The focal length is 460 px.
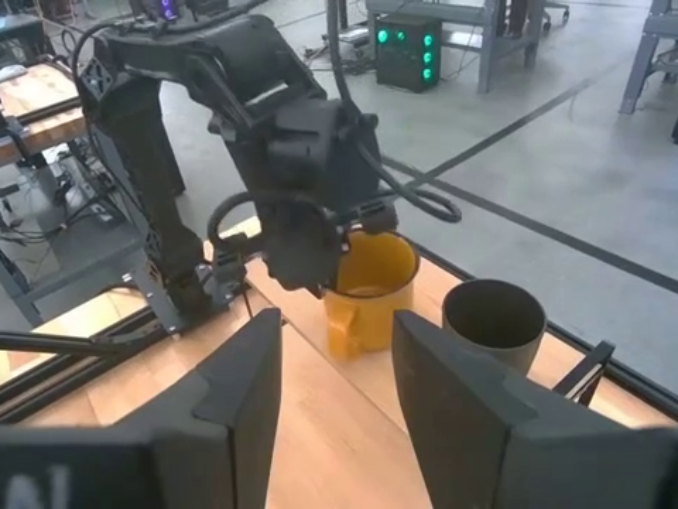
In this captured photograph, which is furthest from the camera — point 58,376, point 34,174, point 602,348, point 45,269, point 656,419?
point 34,174

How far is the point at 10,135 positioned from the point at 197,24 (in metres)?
1.56

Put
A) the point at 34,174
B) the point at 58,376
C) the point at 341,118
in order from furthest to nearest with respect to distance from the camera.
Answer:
the point at 34,174 > the point at 58,376 > the point at 341,118

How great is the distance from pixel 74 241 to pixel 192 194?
75.1 cm

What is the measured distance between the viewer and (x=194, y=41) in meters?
0.33

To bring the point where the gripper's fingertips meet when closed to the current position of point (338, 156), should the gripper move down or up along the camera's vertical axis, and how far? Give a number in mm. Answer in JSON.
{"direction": "up", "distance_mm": 88}

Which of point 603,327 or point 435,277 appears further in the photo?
point 603,327

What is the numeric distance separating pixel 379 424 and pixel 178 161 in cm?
275.4

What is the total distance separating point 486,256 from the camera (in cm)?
203.8

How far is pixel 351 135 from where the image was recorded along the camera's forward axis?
33.1cm

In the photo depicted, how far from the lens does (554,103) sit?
3072 millimetres

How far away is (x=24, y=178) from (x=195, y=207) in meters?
1.06

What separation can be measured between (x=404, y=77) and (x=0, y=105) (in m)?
2.59

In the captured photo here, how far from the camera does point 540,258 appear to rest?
2.00 m

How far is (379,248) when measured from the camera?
0.52 meters

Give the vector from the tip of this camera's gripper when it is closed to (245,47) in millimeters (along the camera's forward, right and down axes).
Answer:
(226, -71, -170)

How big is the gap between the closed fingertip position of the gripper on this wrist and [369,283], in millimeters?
438

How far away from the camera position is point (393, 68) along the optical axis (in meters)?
3.45

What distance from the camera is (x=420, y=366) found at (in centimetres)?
9.0

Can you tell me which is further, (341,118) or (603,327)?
(603,327)

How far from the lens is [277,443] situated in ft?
1.95

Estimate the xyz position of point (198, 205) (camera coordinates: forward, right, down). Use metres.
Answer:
(2.564, -0.792, -0.274)

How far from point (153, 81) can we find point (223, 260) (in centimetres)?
24.9

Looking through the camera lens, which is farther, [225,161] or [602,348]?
[225,161]

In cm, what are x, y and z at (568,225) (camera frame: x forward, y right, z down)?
(215.1, 101.8, -12.9)

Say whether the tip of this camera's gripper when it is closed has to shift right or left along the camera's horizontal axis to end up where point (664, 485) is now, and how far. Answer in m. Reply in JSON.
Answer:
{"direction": "right", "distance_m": 0.026}

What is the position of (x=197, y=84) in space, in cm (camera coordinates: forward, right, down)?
(36.0, -11.3, -13.5)
